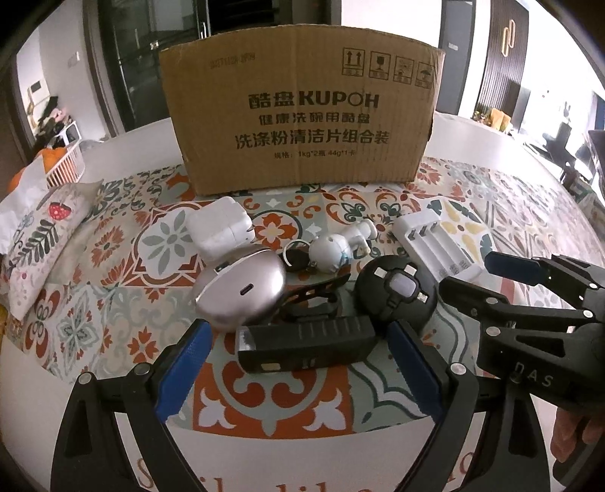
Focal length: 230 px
(1) Are the camera and the spot at column 246, row 441 separated by more than 20 centimetres? Yes or no?
Solution: No
(2) Are the camera and the spot at column 375, row 395 separated by more than 7.5 centimetres? Yes or no?
Solution: Yes
(3) Are the camera and the spot at column 258, row 213 separated by more than 51 centimetres? Yes or no?
Solution: No
